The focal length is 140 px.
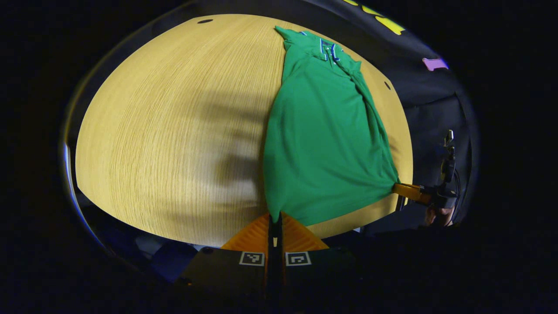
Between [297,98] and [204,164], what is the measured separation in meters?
0.16

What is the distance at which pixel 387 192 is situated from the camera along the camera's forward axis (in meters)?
0.25

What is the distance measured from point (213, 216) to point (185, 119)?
0.429ft

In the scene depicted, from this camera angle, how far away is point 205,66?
0.14 m

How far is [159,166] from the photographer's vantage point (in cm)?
11.5

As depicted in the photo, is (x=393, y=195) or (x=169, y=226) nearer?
(x=169, y=226)

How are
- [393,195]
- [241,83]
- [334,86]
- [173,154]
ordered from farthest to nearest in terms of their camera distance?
1. [393,195]
2. [334,86]
3. [241,83]
4. [173,154]

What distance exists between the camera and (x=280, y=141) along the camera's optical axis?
0.17m

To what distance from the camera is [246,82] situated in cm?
16.3

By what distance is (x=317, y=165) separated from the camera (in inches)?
7.19

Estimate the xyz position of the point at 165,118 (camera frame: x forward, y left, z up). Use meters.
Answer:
(0.120, 0.135, 0.057)

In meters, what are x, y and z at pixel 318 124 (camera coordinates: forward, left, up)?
(0.192, -0.059, 0.059)

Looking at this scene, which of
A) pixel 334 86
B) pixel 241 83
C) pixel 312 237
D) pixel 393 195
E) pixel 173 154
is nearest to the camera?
pixel 312 237

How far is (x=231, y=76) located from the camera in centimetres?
15.6

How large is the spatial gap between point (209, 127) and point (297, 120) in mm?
112

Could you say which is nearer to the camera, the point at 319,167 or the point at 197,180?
the point at 197,180

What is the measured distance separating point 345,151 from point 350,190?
0.07 metres

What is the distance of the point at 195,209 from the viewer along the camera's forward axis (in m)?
0.13

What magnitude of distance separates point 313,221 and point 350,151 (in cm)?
13.7

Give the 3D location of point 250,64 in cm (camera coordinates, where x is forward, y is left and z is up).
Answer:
(16.9, 4.3, 17.2)

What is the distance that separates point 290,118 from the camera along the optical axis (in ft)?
0.58

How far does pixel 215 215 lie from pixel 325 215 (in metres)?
0.15

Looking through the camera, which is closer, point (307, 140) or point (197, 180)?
point (197, 180)
